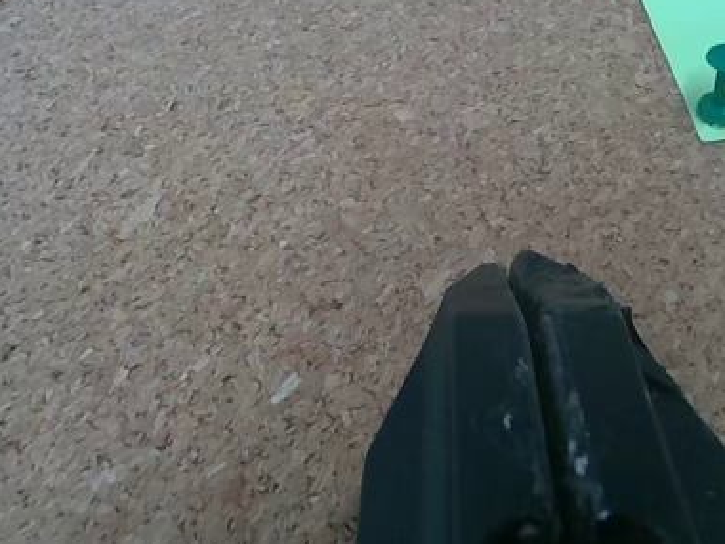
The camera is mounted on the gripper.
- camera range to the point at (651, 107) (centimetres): 12.5
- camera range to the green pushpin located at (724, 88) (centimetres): 11.7
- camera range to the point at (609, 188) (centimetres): 11.6
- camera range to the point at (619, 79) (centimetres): 13.0
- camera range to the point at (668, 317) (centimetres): 10.1
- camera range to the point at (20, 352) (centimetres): 11.3
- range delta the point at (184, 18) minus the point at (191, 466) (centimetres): 5.7
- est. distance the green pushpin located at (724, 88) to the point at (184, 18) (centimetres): 10.6
